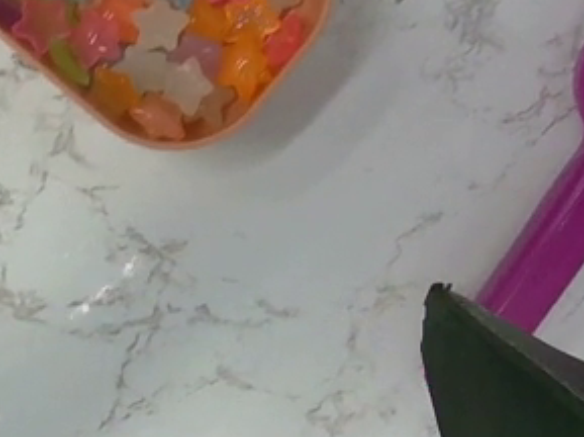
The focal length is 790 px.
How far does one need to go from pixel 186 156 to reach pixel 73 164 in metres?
0.045

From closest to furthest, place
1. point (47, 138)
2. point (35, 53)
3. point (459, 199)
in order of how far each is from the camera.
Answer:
point (35, 53) < point (47, 138) < point (459, 199)

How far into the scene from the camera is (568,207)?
295 millimetres

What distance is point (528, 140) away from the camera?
327 millimetres

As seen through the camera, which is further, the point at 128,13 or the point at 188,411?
the point at 188,411

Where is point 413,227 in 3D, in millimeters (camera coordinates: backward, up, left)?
(-326, -4, -48)

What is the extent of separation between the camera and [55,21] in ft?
0.934

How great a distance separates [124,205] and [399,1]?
13.5 centimetres

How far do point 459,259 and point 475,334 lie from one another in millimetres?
207

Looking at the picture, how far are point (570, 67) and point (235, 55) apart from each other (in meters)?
0.135

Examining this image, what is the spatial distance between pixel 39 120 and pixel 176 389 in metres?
0.123

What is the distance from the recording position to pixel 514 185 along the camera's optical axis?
0.328 meters

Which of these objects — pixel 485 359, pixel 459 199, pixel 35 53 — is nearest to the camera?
pixel 485 359

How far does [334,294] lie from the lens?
12.84 inches

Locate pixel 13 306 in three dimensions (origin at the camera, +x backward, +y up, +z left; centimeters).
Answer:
(-31.3, -3.6, 11.4)

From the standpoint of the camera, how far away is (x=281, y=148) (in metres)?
0.317

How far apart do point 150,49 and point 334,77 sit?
0.074m

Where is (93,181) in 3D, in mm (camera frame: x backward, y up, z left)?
(-311, 15, 79)

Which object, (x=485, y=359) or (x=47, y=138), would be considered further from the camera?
(x=47, y=138)

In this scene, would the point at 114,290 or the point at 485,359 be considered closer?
the point at 485,359

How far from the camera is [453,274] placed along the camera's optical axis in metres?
0.330

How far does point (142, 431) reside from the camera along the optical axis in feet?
1.065

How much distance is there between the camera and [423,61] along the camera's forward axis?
319 millimetres
